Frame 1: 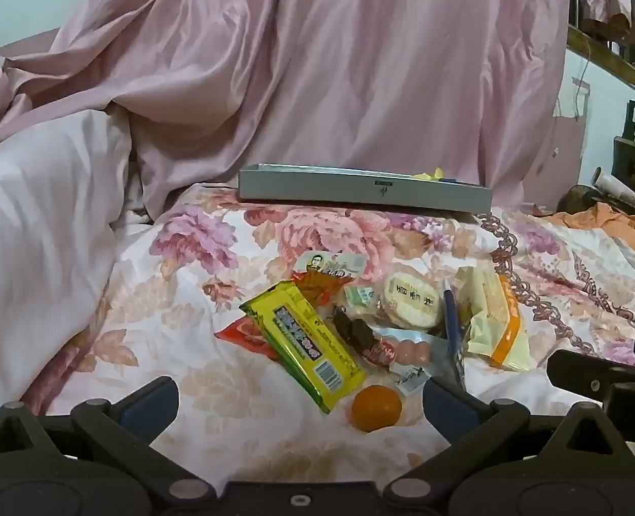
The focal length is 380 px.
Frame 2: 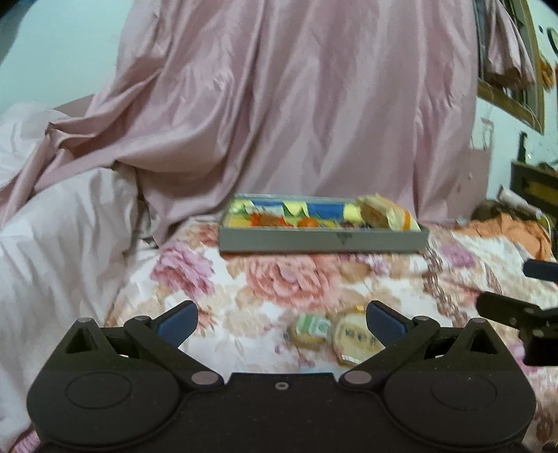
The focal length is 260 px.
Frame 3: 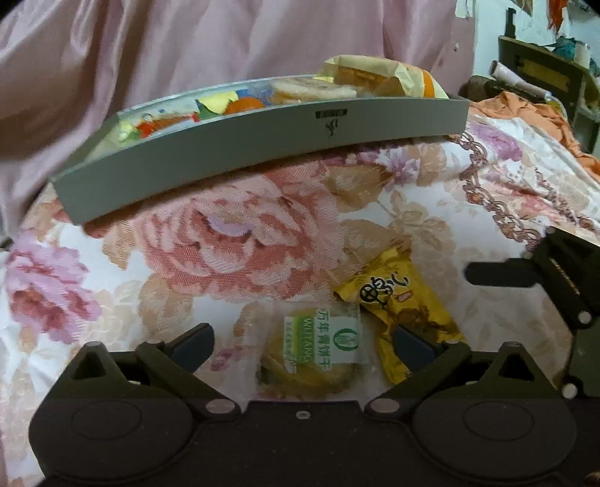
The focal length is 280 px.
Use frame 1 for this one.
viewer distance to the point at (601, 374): 5.0 in
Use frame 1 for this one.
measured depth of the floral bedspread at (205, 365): 11.4 in
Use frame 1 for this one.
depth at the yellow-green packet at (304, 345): 11.6 in
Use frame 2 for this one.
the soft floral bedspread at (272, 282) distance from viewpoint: 15.4 in
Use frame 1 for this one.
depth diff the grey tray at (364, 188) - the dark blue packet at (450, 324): 5.6 in
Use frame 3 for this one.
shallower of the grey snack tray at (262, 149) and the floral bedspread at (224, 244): the grey snack tray
